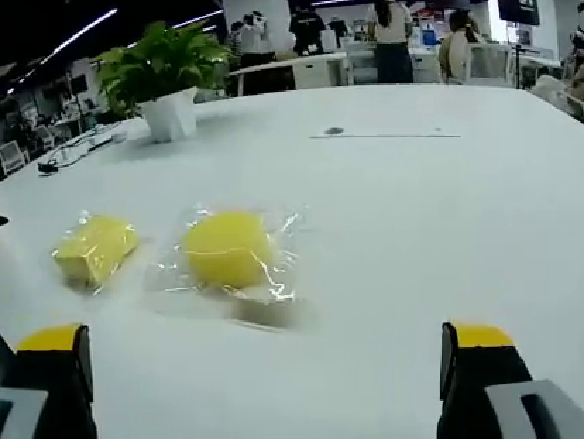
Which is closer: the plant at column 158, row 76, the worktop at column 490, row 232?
The worktop, it seems.

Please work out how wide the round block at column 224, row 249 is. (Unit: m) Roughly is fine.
Around 0.08 meters across.

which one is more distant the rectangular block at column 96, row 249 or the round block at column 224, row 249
The farther one is the rectangular block.

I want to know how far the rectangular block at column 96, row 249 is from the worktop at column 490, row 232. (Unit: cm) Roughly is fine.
Looks like 42 centimeters.

